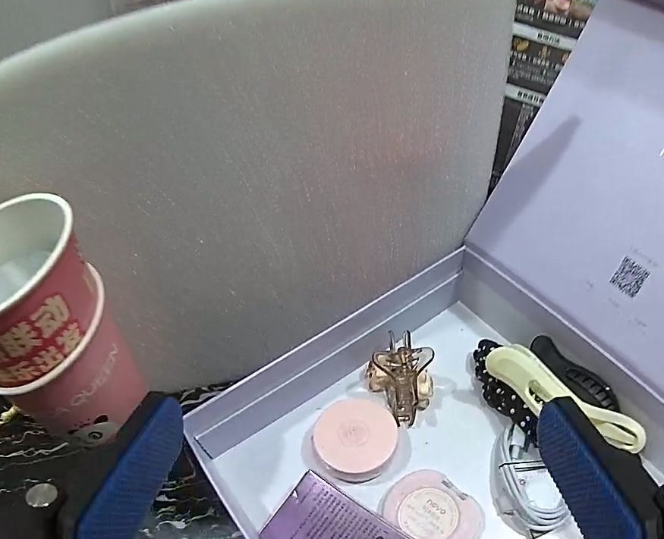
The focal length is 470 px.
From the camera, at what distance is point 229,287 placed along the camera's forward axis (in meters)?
0.27

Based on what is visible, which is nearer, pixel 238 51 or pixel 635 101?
pixel 238 51

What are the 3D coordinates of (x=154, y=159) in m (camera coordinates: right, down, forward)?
(-0.085, -0.052, 0.207)

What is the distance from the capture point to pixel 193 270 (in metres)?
0.26

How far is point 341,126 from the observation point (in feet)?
0.74

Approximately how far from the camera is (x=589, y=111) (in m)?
0.26

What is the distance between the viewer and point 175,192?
0.22 m

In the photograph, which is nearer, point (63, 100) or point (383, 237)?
point (63, 100)

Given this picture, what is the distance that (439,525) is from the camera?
226mm

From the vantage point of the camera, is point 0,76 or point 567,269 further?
point 567,269

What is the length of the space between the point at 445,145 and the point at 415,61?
6.0cm

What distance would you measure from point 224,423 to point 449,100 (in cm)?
22.4

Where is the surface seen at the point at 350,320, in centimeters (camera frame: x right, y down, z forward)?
(1.1, 3.1, 28.2)

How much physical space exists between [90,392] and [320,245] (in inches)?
5.98

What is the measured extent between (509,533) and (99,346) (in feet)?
0.80

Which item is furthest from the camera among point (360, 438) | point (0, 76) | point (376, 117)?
point (360, 438)

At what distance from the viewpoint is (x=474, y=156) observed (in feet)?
0.89

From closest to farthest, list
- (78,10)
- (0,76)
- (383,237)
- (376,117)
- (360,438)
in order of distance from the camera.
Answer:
(0,76) < (376,117) < (360,438) < (383,237) < (78,10)

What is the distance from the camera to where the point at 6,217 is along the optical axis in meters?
0.19

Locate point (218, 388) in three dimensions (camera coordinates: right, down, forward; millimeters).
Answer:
(-81, 85, 319)

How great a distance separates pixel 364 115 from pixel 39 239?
178 millimetres

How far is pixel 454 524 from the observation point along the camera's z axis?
22.5cm

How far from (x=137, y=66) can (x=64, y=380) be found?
0.468 ft
